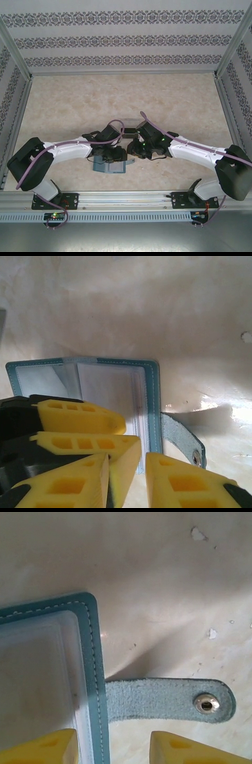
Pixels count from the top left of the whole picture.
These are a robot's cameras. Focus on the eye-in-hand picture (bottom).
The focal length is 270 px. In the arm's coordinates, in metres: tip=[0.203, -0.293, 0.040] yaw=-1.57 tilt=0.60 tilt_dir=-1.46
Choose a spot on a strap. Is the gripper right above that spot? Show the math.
Strap: pixel (172, 700)
Going straight down, the gripper lands at: (82, 710)
Offset right in the image ≈ 0.035 m
Offset up in the image ≈ 0.000 m
Image right, in the arm's axes = (cos(yaw), sin(yaw)) = (cos(-1.57), sin(-1.57)) = (0.001, -1.000)
Image up, in the arm's axes = (-sin(yaw), cos(yaw)) = (1.000, 0.001)
Move = offset right × image right + offset up × image up = 0.035 × (0.001, -1.000) + 0.000 × (1.000, 0.001) = (0.000, -0.035) m
Target = tip + move = (0.203, -0.293) + (0.000, -0.035) = (0.203, -0.328) m
Length of the move = √(0.000² + (-0.035)²) = 0.035 m
Lined up (within 0.02 m)? 0.035 ≥ 0.02, so no
